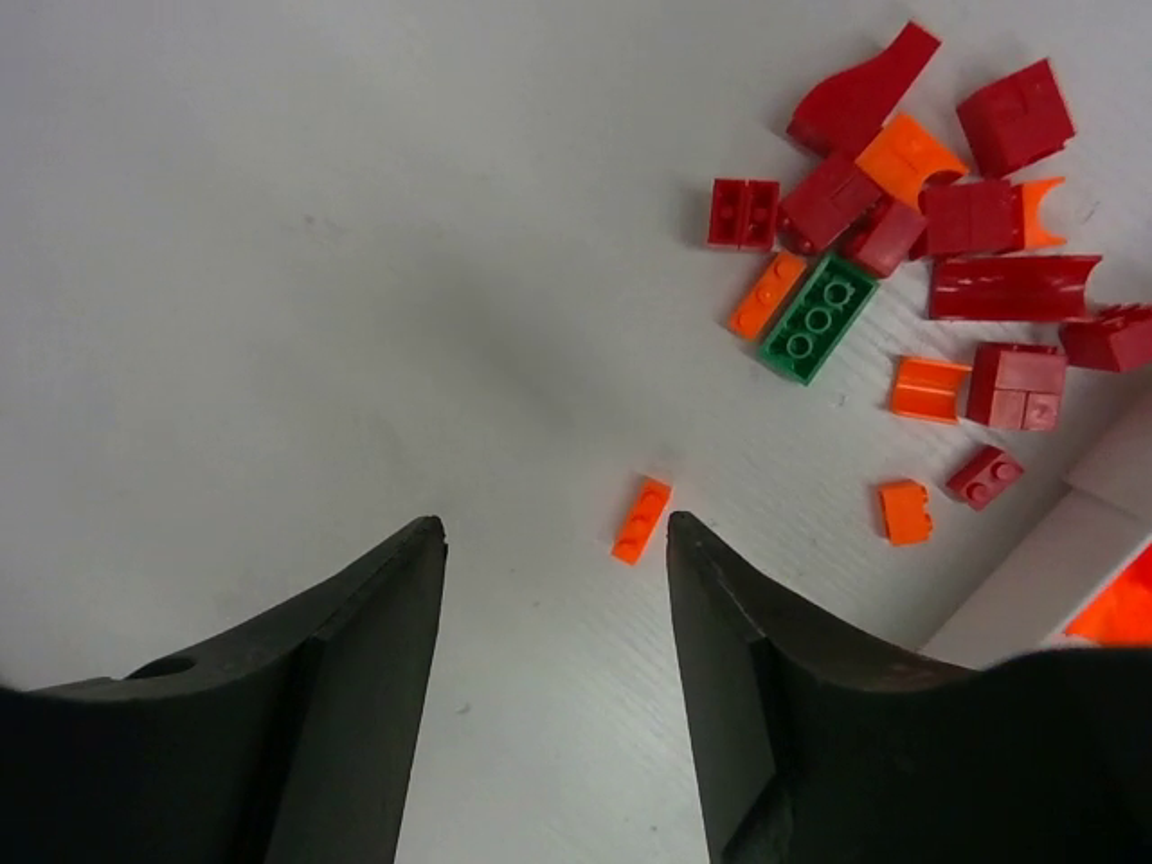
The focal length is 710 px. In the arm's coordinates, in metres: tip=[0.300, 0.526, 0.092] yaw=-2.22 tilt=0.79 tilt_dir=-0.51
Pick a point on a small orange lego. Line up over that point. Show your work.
Small orange lego: at (641, 519)
Spot straight below the gripper: (591, 482)
Offset right in the picture ~ 0.015 m
Offset up in the picture ~ -0.010 m
Picture right, in the arm's axes = (cos(yaw), sin(yaw)) = (cos(-2.22), sin(-2.22)) = (-0.605, -0.797)
Picture up, in the arm's axes = (-sin(yaw), cos(yaw)) = (0.797, -0.605)
Move = offset right * picture right + offset up * picture up = 0.015 * (-0.605, -0.797) + (-0.010) * (0.797, -0.605) = (-0.017, -0.006) m
New position = tip + move = (0.300, 0.526) + (-0.017, -0.006) = (0.283, 0.520) m
Distance to move = sqrt((-0.017)**2 + (-0.006)**2) = 0.018 m
Already lined up (within 0.02 m)? 0.018 < 0.02, so yes
